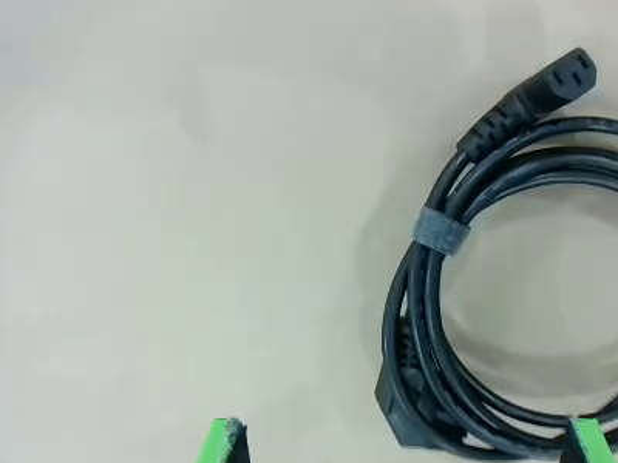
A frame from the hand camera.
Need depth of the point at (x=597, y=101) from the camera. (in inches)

About 8.3 in

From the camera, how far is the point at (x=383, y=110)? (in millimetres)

About 234 mm

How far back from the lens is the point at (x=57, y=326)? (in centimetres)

About 29.6 cm

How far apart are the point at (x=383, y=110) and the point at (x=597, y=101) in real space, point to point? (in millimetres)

About 92 mm

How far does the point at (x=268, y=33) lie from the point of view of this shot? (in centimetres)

About 23.9 cm

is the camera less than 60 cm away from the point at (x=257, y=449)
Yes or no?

Yes

